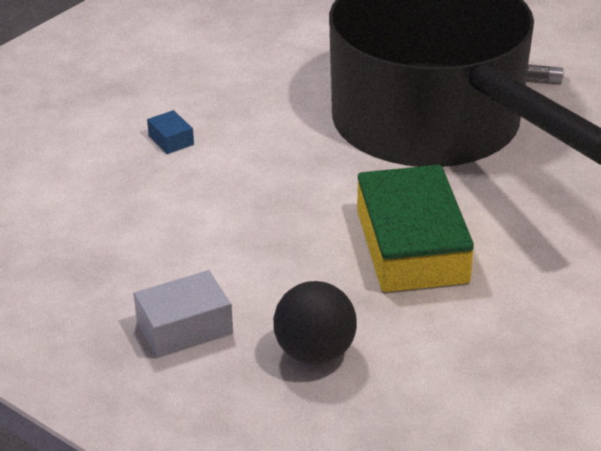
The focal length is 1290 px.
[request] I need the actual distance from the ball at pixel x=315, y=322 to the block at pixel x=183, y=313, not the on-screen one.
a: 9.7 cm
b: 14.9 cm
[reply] a
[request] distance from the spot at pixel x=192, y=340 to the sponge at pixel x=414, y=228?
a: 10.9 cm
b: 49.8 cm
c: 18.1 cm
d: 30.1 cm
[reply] c
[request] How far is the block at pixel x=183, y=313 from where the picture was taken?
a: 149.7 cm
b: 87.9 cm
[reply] b
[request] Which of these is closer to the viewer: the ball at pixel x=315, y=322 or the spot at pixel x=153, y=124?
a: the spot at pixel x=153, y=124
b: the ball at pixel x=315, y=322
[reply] b
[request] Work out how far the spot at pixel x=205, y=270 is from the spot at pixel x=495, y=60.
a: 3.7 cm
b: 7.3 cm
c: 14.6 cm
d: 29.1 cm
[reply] d
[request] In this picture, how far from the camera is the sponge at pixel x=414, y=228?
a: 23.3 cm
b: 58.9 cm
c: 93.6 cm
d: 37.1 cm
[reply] c
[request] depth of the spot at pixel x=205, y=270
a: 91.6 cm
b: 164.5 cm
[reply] a
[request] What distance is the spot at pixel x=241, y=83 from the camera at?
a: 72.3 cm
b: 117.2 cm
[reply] b
